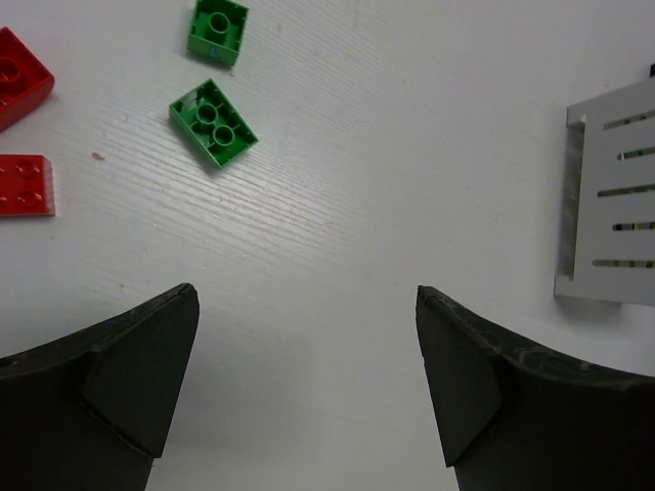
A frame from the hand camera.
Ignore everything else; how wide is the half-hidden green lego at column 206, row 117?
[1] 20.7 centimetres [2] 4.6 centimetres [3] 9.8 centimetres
2
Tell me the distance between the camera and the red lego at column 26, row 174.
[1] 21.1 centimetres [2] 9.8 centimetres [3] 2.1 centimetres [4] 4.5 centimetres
1
